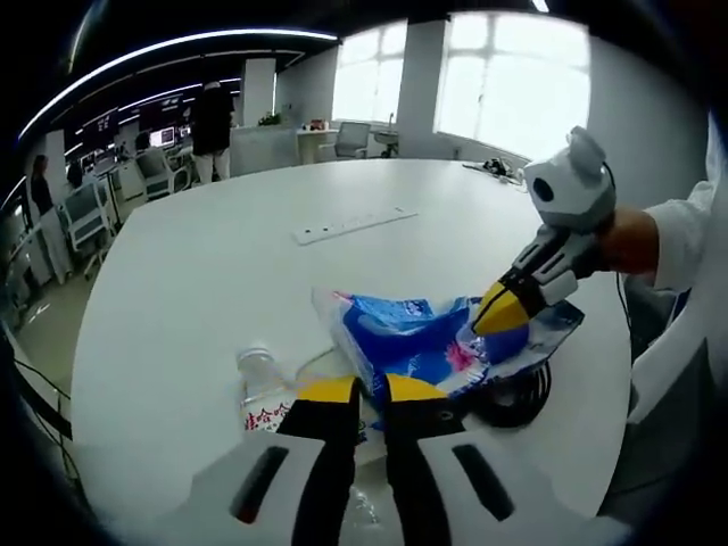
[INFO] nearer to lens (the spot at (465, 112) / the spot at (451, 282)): the spot at (451, 282)
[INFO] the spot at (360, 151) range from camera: 2.69 metres
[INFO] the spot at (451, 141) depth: 2.36 metres
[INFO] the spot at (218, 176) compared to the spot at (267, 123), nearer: the spot at (218, 176)
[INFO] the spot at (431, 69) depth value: 2.08 metres
